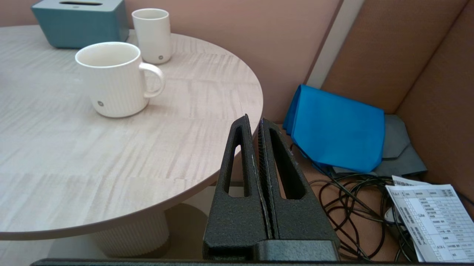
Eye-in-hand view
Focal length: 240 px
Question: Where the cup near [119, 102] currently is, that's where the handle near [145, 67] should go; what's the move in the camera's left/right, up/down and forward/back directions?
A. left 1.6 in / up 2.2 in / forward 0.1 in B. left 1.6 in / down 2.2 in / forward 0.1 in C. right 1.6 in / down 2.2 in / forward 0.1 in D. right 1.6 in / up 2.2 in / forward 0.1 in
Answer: B

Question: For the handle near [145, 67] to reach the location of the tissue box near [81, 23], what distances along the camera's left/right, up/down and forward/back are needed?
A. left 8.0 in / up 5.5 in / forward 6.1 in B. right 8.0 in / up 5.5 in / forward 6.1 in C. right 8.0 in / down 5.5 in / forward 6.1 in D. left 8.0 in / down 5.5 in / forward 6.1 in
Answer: A

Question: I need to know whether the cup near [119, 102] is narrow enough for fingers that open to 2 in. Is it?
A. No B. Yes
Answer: A

